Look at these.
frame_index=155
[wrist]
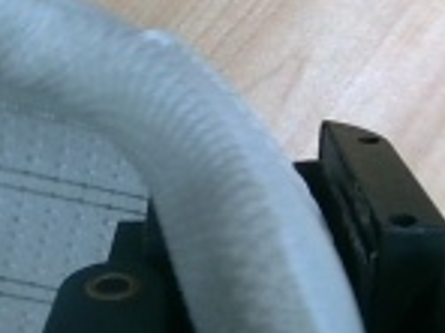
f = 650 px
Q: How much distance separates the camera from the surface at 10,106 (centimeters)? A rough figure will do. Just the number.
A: 14
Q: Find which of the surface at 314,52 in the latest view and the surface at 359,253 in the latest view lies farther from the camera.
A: surface at 314,52 in the latest view
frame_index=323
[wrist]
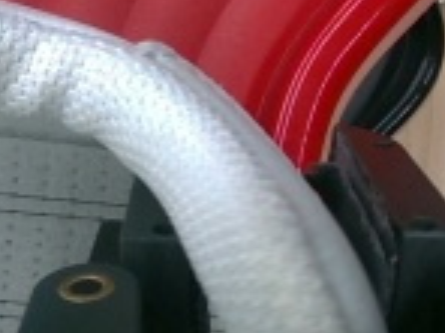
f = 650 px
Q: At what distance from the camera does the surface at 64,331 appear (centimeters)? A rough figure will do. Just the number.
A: 7
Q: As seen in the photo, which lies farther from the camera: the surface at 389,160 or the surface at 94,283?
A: surface at 389,160
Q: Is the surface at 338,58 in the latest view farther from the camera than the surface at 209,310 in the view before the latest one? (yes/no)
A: Yes
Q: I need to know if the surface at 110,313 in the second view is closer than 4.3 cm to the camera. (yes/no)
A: No
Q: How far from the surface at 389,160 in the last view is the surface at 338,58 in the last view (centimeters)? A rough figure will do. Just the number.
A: 6
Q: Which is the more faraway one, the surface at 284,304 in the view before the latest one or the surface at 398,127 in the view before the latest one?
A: surface at 398,127 in the view before the latest one
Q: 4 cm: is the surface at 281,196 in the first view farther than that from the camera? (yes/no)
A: Yes
